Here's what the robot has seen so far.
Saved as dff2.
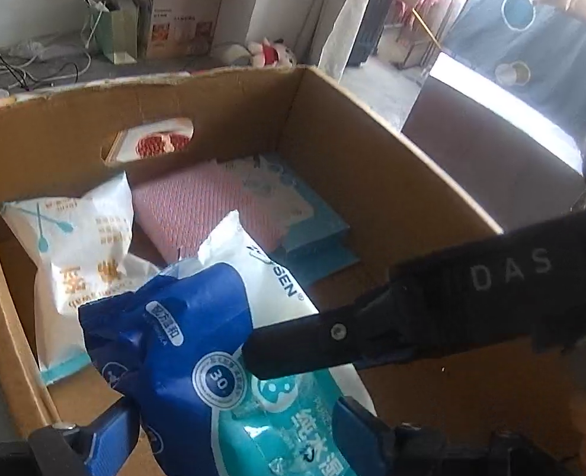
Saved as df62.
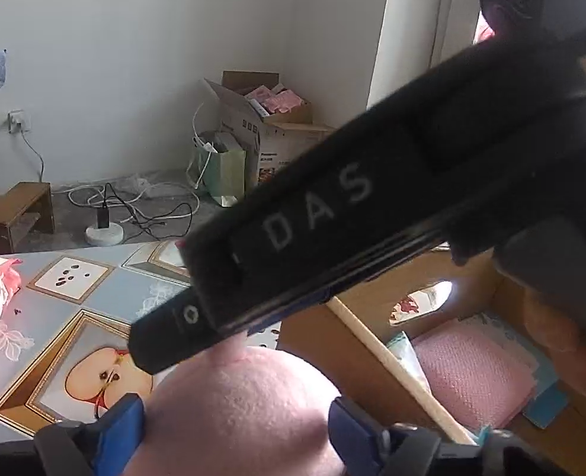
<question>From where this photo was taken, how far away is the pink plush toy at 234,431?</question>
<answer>12.0 cm</answer>
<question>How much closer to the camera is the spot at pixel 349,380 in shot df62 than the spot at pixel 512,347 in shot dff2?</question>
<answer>6.5 cm</answer>
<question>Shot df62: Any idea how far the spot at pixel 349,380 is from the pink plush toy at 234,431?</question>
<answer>10.1 cm</answer>
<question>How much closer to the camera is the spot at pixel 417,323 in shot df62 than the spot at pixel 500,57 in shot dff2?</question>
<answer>169.2 cm</answer>
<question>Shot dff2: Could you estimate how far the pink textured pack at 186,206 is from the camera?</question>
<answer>31.8 cm</answer>
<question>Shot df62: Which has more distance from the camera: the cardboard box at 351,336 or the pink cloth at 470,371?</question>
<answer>the pink cloth</answer>
